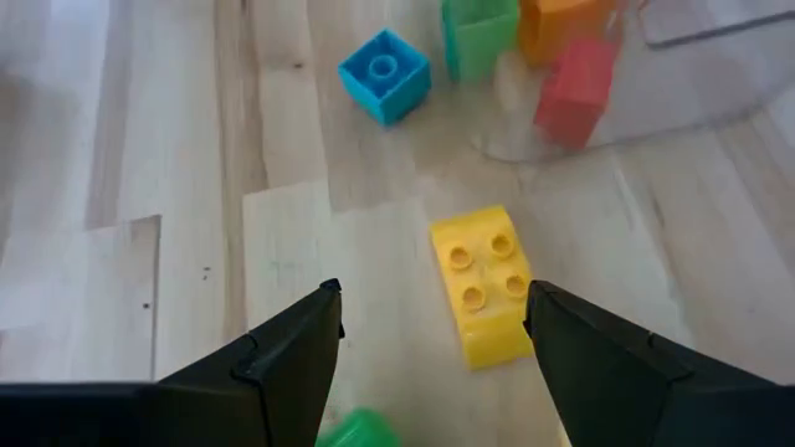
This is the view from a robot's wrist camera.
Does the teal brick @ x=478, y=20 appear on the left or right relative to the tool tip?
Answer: Horizontally, the teal brick @ x=478, y=20 is offset from the gripper to the right.
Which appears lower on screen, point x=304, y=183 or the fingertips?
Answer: In the 2D image, the fingertips appear lower than point x=304, y=183.
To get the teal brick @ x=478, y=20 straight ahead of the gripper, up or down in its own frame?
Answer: In the gripper's own frame, pointing straight at the teal brick @ x=478, y=20 requires the gripper to move up.
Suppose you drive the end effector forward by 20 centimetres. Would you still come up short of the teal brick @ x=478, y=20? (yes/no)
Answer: no
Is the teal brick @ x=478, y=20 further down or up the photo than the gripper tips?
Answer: The teal brick @ x=478, y=20 is further up in the photo.
